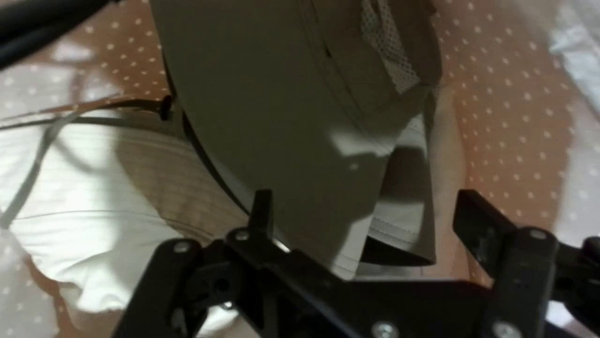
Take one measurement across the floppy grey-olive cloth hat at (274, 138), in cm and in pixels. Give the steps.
Actual size ≈ 15.8 cm
Edge pixels: (191, 138), (426, 138)
Apparent size = 426 − 191 = 235 px
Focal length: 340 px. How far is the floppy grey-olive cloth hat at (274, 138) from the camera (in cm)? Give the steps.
Distance from the camera = focal length × actual size ÷ apparent size = 340 × 15.8 ÷ 235 = 22.9 cm
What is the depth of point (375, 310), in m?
0.074
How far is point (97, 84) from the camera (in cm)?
26.2
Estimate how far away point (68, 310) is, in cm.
23.2
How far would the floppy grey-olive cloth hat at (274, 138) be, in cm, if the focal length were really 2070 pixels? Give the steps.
Distance from the camera = focal length × actual size ÷ apparent size = 2070 × 15.8 ÷ 235 = 139.2 cm
